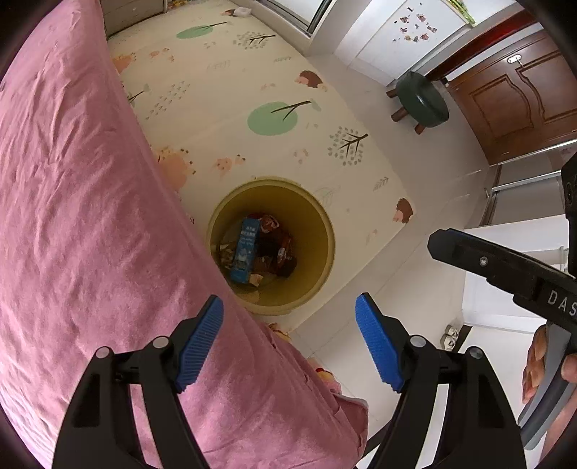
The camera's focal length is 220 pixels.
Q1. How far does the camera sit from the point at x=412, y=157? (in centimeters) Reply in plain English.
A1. Seen from the camera, the point at x=412, y=157 lies at a depth of 99.9cm.

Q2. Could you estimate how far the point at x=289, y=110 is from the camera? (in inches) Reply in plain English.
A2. From the viewpoint of this photo, the point at x=289, y=110 is 30.8in away.

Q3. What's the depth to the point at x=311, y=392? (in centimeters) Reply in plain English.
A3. From the lens, the point at x=311, y=392 is about 26.6cm away.

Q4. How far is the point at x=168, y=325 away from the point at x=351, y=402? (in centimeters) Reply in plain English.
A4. The distance from the point at x=168, y=325 to the point at x=351, y=402 is 34.7cm.

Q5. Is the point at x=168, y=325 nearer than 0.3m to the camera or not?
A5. Yes.

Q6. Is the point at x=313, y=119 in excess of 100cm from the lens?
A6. No.

